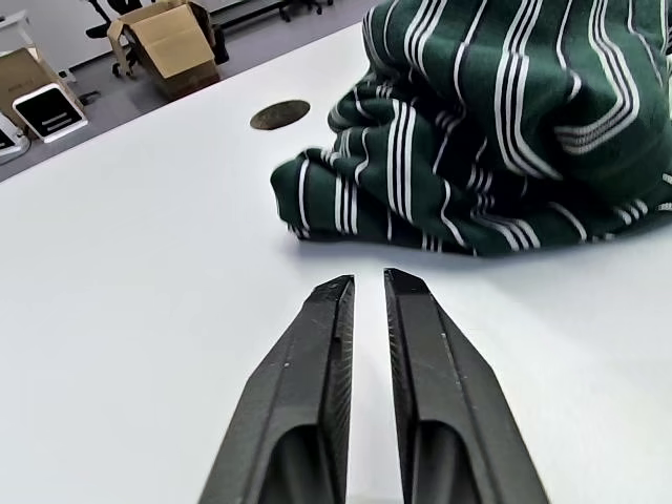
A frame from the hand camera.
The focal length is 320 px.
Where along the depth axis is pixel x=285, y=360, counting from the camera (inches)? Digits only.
2.5
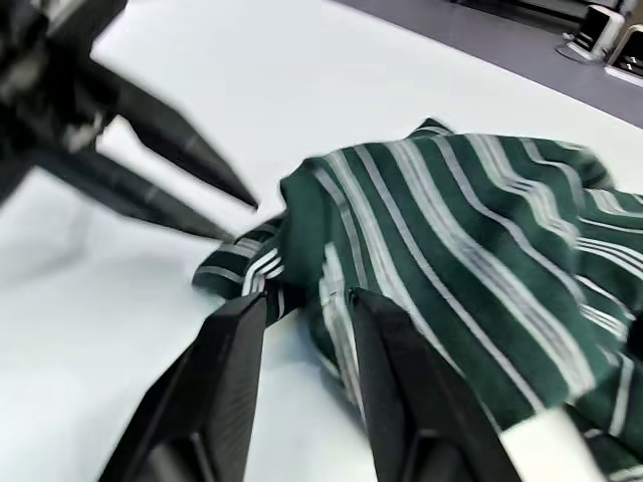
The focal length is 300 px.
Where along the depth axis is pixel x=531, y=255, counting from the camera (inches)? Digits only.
5.7
